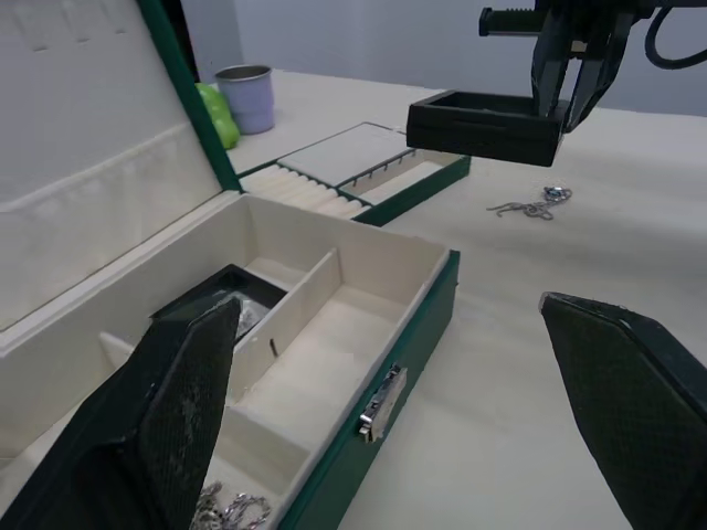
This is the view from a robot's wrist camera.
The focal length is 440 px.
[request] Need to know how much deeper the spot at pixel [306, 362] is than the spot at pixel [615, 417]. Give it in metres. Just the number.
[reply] 0.192
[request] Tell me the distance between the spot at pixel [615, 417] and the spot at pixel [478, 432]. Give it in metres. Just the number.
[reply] 0.165
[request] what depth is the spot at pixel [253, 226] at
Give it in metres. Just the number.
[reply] 0.335
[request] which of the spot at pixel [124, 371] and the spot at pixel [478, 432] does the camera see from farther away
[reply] spot at pixel [478, 432]
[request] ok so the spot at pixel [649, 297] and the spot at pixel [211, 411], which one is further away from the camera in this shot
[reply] spot at pixel [649, 297]
